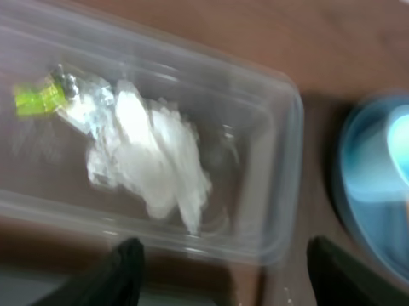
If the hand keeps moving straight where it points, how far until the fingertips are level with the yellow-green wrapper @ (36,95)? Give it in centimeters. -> roughly 14.8 centimeters
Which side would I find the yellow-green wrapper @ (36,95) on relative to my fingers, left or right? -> left
